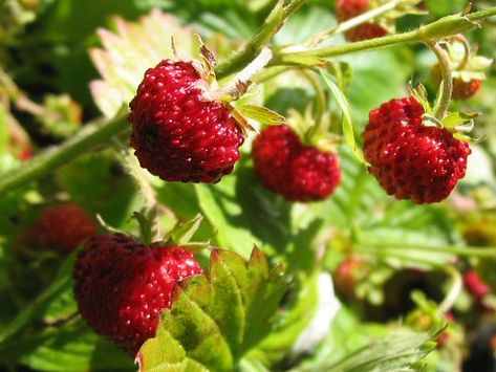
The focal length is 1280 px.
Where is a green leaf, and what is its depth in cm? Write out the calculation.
Pixel: (134, 56)
Opposite edges: (92, 94), (175, 18)
Size in the image = √((175 − 92)² + (94 − 18)²) = 113 px
True size ≈ 1.7 cm
Depth = focal length × true size ÷ size in the image = 1280 × 1.7 ÷ 113 = 19.3 cm
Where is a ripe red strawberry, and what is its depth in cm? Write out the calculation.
Pixel: (128, 286)
Opposite edges: (83, 318), (180, 248)
Size in the image = √((180 − 83)² + (318 − 248)²) = 120 px
True size ≈ 1.4 cm
Depth = focal length × true size ÷ size in the image = 1280 × 1.4 ÷ 120 = 14.9 cm
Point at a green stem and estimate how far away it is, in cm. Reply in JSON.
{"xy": [446, 81], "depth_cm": 14.3}
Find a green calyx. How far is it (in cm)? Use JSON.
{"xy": [449, 119], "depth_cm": 14.5}
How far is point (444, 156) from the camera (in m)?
0.14
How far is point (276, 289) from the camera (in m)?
0.16
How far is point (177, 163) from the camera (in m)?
0.14
